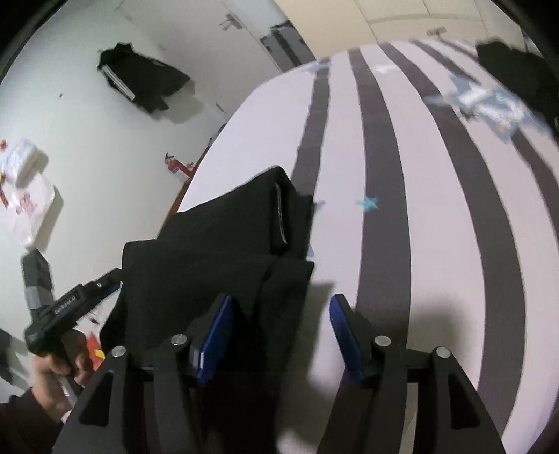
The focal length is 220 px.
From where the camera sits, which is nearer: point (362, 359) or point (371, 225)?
point (362, 359)

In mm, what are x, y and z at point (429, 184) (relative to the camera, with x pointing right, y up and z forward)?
(135, 50, 151)

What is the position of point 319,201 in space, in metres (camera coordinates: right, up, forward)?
(0.042, 0.039, 0.212)

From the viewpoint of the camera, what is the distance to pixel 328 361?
0.423 ft

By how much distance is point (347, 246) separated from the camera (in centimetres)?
17.0

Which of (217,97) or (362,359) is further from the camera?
(217,97)

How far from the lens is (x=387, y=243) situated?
0.496 feet

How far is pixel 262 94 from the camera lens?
1.829ft

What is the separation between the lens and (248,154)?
1.173 feet

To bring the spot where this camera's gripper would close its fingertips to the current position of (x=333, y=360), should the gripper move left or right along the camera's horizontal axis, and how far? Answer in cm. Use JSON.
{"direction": "right", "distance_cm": 3.7}

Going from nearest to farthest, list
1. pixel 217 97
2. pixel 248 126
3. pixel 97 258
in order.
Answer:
pixel 248 126 → pixel 97 258 → pixel 217 97

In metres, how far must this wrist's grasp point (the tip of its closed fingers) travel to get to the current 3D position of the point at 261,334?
0.03

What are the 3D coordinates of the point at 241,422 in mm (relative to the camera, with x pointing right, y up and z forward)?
(-25, -126, 107)

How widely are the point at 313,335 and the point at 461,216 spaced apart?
15.0 centimetres

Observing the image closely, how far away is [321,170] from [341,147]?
43 mm

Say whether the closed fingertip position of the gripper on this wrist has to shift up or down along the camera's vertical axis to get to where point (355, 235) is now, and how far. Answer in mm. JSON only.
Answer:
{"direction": "up", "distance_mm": 41}

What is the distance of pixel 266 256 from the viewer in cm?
15.5

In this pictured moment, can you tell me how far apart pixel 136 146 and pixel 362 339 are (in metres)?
1.81

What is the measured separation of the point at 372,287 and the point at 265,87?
0.74 m

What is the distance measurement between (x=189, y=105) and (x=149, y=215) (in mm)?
1142

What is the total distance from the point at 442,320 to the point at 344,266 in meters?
0.09

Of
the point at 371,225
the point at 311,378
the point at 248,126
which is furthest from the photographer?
the point at 248,126

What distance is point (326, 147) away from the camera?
251 millimetres

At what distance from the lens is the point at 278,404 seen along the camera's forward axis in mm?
124

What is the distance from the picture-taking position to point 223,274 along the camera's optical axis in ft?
0.48

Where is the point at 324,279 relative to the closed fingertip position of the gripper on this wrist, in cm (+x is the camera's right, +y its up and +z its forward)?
(3.6, 0.5, 3.7)

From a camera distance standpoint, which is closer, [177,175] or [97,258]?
[97,258]
